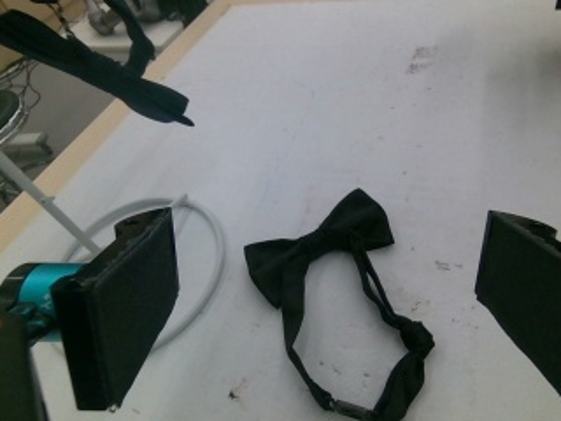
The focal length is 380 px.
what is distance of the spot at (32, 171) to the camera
It's about 1390 mm away.
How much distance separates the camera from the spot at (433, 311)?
Maybe 218 mm.
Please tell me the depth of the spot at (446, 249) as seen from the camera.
That's 241 mm.
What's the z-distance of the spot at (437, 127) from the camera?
Estimated at 314 mm.
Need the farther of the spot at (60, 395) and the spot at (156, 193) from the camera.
the spot at (156, 193)
